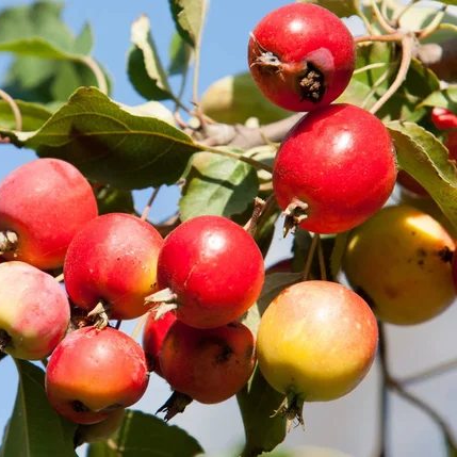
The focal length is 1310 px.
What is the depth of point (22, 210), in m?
0.320
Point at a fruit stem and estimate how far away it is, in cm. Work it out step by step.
Position in the image: (400, 74)
Edge pixels: (374, 113), (413, 37)
Apparent size = √((413 - 374)² + (113 - 37)²) = 85 px
Actual size ≈ 2.2 cm
Depth = focal length × actual size / apparent size = 1310 × 2.2 / 85 = 33.9 cm
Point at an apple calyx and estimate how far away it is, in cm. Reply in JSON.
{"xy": [175, 405], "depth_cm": 31.2}
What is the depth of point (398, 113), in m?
0.370
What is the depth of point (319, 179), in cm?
29.0
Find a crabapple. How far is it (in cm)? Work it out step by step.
Position in the image: (315, 343)
Edge pixels: (282, 411), (347, 288)
Apparent size = √((347 - 282)² + (411 - 288)²) = 139 px
Actual size ≈ 3.1 cm
Depth = focal length × actual size / apparent size = 1310 × 3.1 / 139 = 29.2 cm
